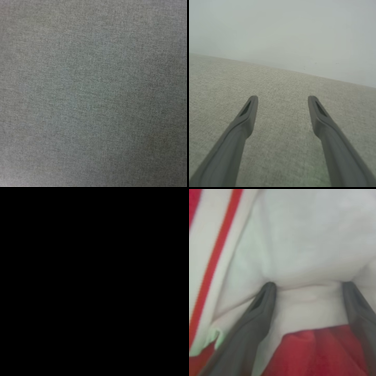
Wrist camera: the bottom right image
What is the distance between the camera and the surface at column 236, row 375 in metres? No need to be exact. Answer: ~0.07 m
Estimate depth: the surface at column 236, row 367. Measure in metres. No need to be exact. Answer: ~0.07 m
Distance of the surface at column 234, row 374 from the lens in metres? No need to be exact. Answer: ~0.06 m
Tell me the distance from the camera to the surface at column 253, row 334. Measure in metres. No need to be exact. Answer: ~0.08 m
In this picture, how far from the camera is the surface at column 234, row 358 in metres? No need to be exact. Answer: ~0.07 m
